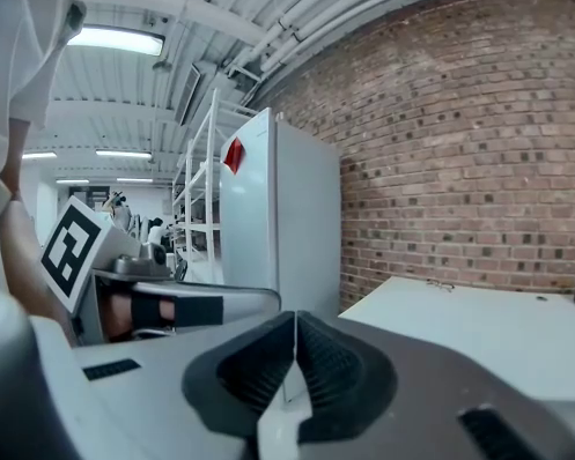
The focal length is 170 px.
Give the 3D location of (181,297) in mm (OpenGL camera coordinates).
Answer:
(-72, -46, -105)

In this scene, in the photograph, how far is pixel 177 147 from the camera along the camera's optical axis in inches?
140.09

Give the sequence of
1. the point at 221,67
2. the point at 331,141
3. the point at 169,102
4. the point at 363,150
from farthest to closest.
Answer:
the point at 169,102
the point at 221,67
the point at 331,141
the point at 363,150

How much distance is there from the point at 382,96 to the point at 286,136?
27.15 inches

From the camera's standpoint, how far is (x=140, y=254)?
13.1cm

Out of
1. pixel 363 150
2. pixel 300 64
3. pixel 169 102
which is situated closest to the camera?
pixel 363 150

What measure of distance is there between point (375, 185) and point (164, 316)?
104.0 centimetres

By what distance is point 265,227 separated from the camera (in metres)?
0.670

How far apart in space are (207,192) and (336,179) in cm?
79.0

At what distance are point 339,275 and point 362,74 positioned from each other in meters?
1.340

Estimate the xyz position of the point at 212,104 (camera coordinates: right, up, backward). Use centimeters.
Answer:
(-53.8, 87.1, -101.0)

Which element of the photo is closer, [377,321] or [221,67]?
[377,321]

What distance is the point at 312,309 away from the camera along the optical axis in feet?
2.886

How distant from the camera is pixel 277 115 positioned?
1.530m

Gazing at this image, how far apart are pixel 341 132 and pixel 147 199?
568.4cm

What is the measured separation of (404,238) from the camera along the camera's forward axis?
0.805 meters

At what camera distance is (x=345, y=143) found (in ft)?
3.344

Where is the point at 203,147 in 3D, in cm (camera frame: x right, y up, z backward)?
(-92.2, 88.3, -168.3)

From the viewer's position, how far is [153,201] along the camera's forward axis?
455.8 cm

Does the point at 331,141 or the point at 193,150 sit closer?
the point at 331,141

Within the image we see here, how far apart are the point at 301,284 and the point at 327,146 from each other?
0.762 metres

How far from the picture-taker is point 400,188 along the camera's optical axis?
31.41 inches

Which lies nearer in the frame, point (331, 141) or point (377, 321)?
point (377, 321)
